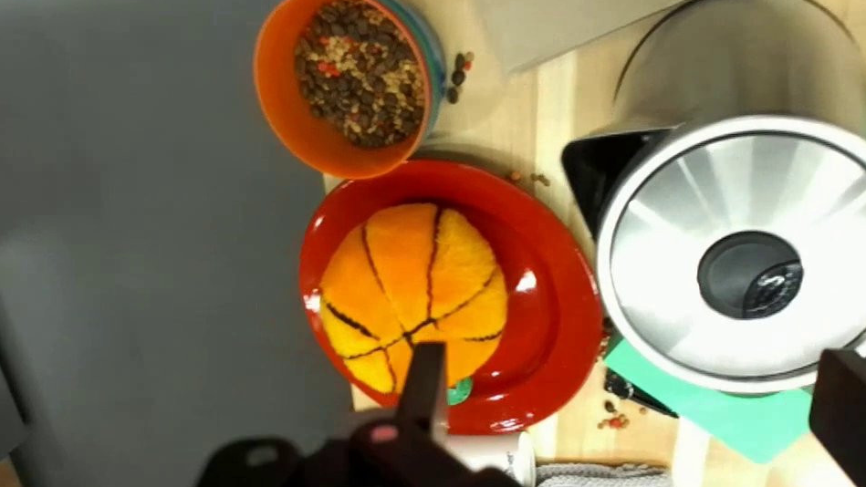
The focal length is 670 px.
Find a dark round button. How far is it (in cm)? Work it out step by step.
Pixel: (749, 275)
Endpoints: (697, 275), (801, 275)
Size in the image = 801 - 697 = 104 px
Actual size ≈ 3.7 cm
Distance = focal length · actual size / size in the image = 670 · 3.7 / 104 = 23.8 cm
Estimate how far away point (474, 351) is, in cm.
48.7
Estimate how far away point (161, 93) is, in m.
1.717
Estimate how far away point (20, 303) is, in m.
2.233
